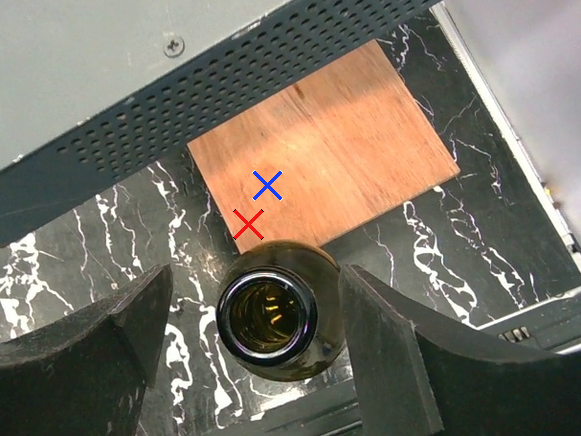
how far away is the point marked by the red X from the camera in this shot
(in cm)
40 cm
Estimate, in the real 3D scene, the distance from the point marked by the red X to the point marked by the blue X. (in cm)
4 cm
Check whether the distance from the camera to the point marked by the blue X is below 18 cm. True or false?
false
